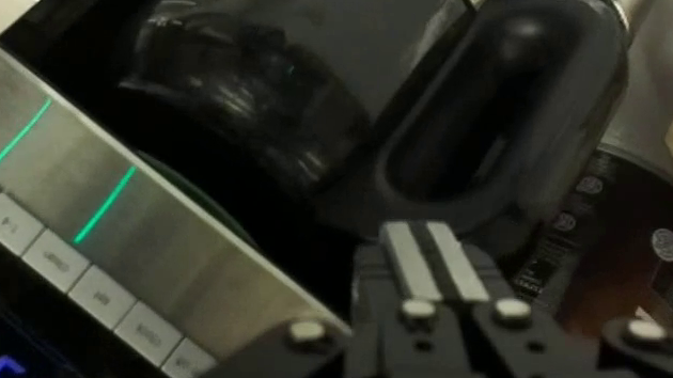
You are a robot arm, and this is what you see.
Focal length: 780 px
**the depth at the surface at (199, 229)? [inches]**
9.1 inches

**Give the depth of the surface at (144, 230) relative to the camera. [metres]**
0.223 metres

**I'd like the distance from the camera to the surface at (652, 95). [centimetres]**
41.6 centimetres

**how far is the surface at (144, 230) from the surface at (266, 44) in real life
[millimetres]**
104 millimetres

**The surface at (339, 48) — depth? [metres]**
0.306 metres

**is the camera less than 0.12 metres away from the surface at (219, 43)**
no

